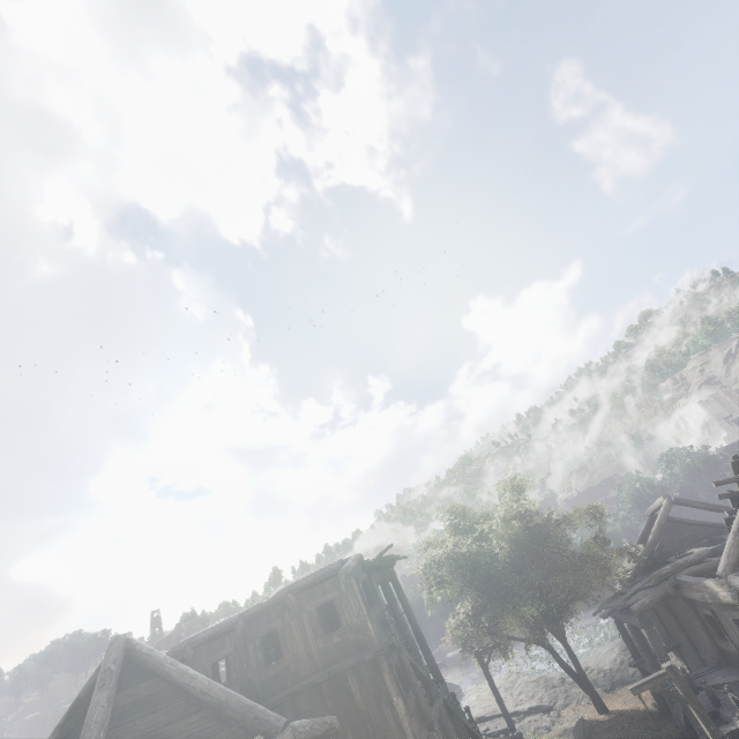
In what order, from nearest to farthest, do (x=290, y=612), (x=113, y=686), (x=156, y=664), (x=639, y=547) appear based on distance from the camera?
(x=113, y=686)
(x=156, y=664)
(x=290, y=612)
(x=639, y=547)

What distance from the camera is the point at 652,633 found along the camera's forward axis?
16.1m

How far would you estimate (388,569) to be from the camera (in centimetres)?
1842

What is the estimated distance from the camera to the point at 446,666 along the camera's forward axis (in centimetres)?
4878

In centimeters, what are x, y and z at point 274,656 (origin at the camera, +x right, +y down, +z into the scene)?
(-544, 1638, 2109)

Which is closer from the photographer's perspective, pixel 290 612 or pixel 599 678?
pixel 290 612

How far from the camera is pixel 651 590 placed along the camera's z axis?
1730cm

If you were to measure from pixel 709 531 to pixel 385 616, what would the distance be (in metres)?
24.3

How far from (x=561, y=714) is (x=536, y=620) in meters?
7.37

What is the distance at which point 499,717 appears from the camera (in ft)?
82.5

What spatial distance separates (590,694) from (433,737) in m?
15.7

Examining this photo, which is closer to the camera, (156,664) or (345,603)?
(156,664)

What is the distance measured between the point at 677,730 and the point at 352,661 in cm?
1674

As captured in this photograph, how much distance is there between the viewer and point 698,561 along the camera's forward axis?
60.1ft

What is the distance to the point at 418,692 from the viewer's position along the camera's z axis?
13344 mm

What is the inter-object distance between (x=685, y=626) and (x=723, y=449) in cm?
5227

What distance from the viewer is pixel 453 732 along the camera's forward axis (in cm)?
1442

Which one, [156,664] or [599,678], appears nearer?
[156,664]

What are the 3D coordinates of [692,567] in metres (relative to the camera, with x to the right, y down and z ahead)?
(14.77, 9.06, 16.91)

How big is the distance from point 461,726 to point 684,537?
19.8 metres

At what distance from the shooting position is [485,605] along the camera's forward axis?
22.2 meters

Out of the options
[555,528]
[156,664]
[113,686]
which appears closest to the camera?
[113,686]

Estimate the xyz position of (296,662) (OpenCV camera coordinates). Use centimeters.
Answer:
(-256, 1021, 1288)
